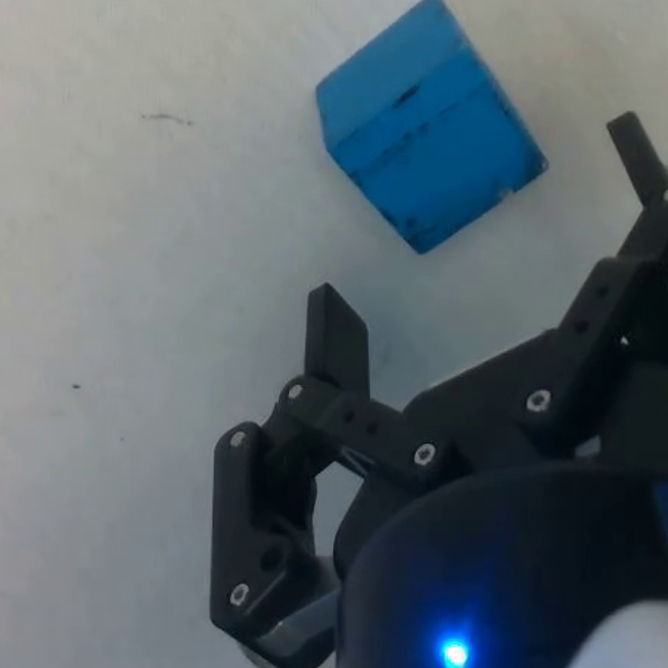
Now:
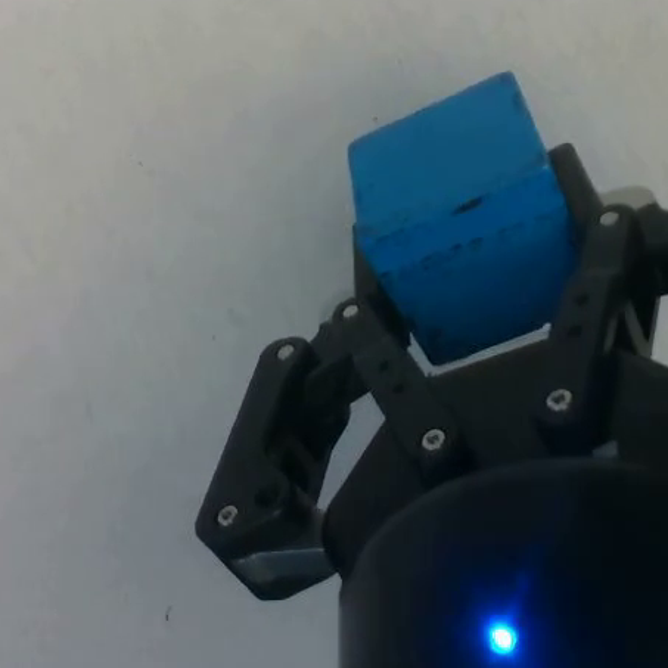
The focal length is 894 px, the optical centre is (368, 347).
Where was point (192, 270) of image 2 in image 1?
out of view
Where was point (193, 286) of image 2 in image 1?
out of view
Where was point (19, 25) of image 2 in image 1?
out of view
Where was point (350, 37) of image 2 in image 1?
out of view
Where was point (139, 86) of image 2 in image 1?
out of view
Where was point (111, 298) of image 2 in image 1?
out of view
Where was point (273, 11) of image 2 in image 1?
out of view
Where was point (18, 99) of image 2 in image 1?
out of view
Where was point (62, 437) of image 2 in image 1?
out of view
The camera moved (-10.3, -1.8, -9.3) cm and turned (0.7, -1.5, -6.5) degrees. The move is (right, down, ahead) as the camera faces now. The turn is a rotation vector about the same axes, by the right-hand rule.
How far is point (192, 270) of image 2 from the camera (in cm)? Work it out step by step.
Match in image 1: out of view, so can't triangulate
Depth by eye ≈ 41.7 cm
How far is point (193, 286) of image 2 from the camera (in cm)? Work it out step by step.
Match in image 1: out of view, so can't triangulate
Depth by eye ≈ 42.2 cm
